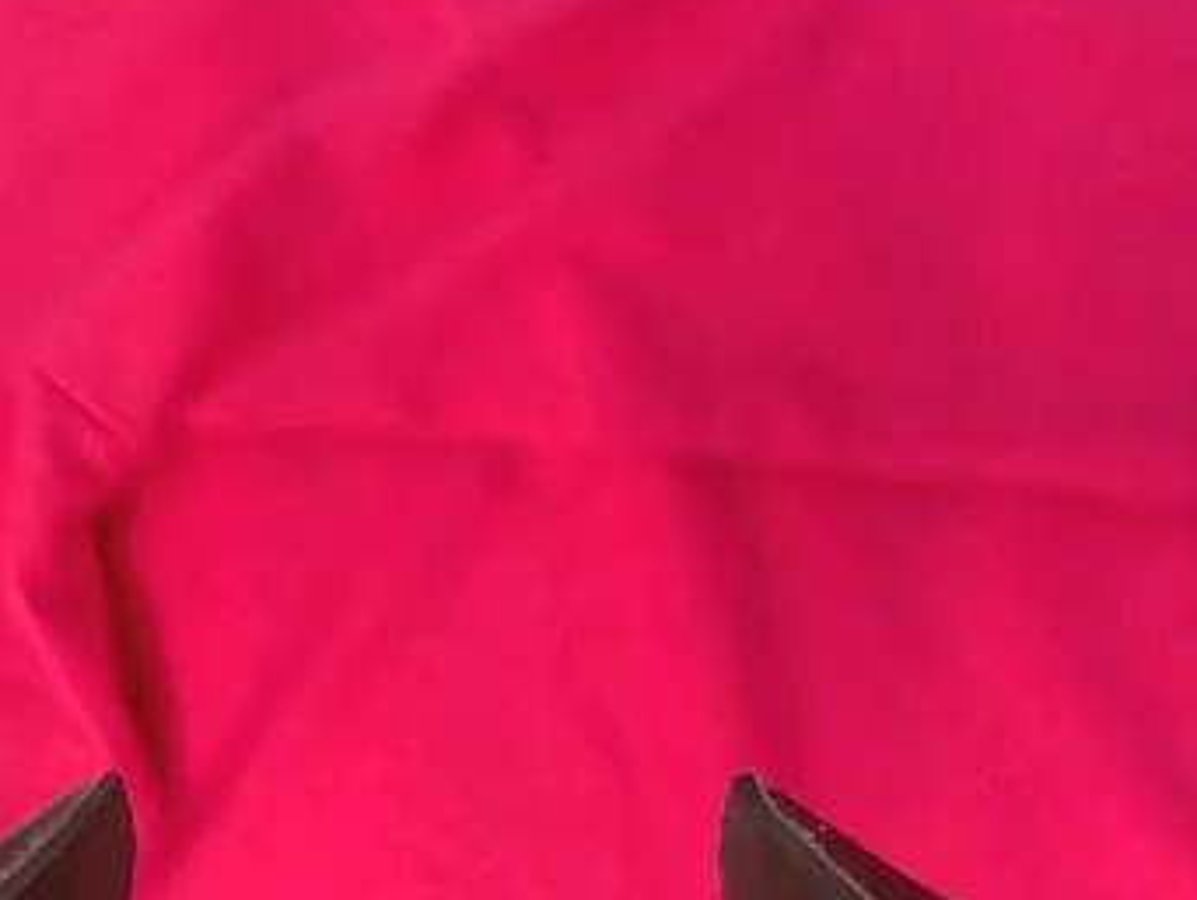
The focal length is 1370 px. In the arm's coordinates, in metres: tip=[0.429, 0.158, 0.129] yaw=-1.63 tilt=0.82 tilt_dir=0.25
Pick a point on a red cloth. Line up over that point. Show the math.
Red cloth: at (901, 320)
Going straight down, the gripper lands at: (613, 687)
Error right in the image ≈ 0.049 m
Error up in the image ≈ 0.063 m
Image right, in the arm's axes = (cos(yaw), sin(yaw)) = (cos(-1.63), sin(-1.63)) = (-0.059, -0.998)
Image up, in the arm's axes = (-sin(yaw), cos(yaw)) = (0.998, -0.059)
Move = error right * image right + error up * image up = 0.049 * (-0.059, -0.998) + 0.063 * (0.998, -0.059) = (0.060, -0.053) m
New position = tip + move = (0.429, 0.158) + (0.060, -0.053) = (0.489, 0.105) m
Distance to move = sqrt(0.060^2 + (-0.053)^2) = 0.080 m
Lined up already (within 0.02 m)? 0.080 >= 0.02, so no
